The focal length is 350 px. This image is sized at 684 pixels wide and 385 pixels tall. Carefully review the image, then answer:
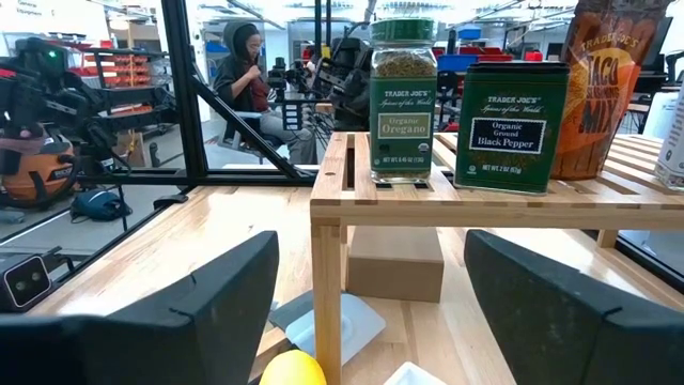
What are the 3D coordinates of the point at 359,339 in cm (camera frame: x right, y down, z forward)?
(1.8, 13.2, 31.1)

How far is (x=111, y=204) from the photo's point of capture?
2381 mm

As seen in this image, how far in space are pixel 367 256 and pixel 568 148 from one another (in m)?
0.213

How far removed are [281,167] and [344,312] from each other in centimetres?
47.1

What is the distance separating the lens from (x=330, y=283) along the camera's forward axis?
24.0 centimetres

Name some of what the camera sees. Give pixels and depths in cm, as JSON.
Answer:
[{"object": "tin", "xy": [511, 122], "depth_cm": 22.3}, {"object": "jar", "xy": [403, 96], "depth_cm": 22.3}, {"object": "packet", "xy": [604, 87], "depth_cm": 24.0}]

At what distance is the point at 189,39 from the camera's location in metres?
0.689

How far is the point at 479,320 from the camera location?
0.357 metres

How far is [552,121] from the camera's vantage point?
0.212m

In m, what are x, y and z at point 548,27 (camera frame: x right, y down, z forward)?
(2.244, -1.773, 3.696)

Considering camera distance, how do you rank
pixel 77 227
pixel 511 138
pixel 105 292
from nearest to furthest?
pixel 511 138 < pixel 105 292 < pixel 77 227

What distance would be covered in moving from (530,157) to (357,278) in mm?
226

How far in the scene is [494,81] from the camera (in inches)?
8.67

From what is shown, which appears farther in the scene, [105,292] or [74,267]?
[74,267]

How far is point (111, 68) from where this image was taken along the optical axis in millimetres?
3407

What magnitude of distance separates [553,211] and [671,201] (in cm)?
7.5

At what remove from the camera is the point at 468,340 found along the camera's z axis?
330 millimetres

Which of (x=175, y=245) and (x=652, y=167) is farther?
(x=175, y=245)
